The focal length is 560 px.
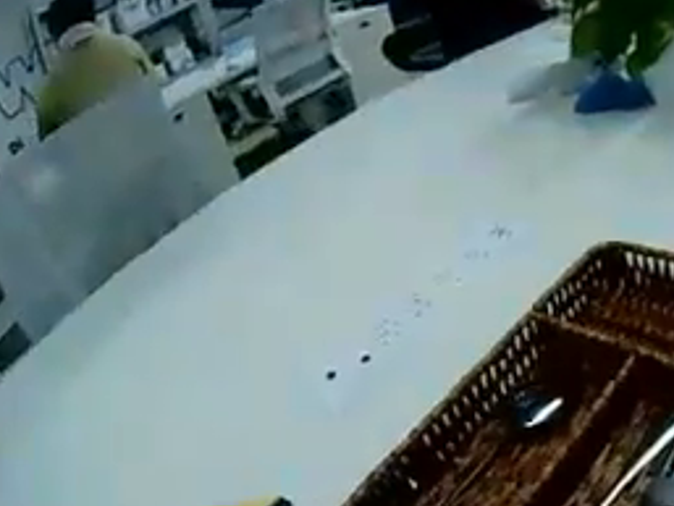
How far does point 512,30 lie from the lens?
1.472m

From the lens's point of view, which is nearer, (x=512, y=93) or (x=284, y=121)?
(x=512, y=93)

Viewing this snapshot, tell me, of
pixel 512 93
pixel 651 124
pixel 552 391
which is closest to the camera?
pixel 552 391

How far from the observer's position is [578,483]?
28.2cm

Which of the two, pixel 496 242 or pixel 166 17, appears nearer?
pixel 496 242

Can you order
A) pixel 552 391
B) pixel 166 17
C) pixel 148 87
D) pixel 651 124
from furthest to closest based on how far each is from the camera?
1. pixel 166 17
2. pixel 148 87
3. pixel 651 124
4. pixel 552 391

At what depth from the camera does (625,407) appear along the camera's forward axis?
296 millimetres

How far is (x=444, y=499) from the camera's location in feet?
1.043

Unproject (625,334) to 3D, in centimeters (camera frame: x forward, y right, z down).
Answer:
(35.8, 20.6, 6.0)

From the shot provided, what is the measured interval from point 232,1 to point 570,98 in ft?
15.813

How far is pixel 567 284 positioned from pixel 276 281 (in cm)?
36.3

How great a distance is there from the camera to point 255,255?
73.2 centimetres

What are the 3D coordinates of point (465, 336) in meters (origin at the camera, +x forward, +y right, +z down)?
(0.441, 0.104, 0.068)

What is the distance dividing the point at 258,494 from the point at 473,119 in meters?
0.662

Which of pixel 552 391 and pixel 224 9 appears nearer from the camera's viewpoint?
pixel 552 391

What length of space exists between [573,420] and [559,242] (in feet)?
0.716

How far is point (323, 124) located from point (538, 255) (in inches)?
105.63

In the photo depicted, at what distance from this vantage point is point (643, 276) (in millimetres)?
370

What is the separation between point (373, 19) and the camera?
2.908 metres

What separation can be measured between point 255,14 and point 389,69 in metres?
0.902

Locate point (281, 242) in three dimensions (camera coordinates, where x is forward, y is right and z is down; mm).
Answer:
(731, -74, -14)

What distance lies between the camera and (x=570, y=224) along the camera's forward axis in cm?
51.1

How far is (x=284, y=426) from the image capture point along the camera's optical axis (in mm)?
448
